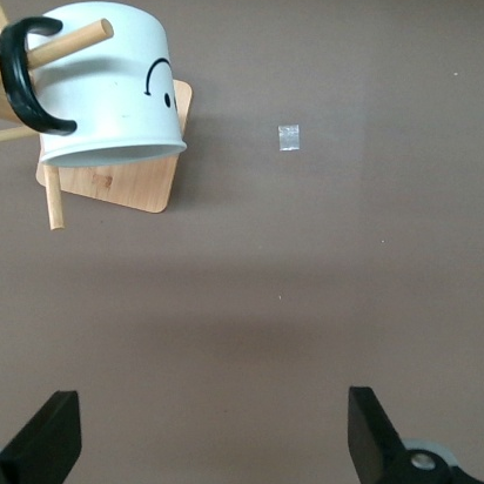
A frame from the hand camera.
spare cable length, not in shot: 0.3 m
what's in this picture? A wrist-camera view of a brownish-grey surface with a white mug hanging on a wooden peg stand at the top left, a small shiny square near the top, and two black gripper fingers at the bottom.
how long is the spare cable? The spare cable is 0.3 m long.
Sideways and up-down adjustment to point the claw at the small scrap at pixel [289, 138]? Right 6.3 centimeters, up 13.6 centimeters.
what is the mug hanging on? It's hanging by its handle on a peg of the wooden stand.
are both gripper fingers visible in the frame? Yes, both are.
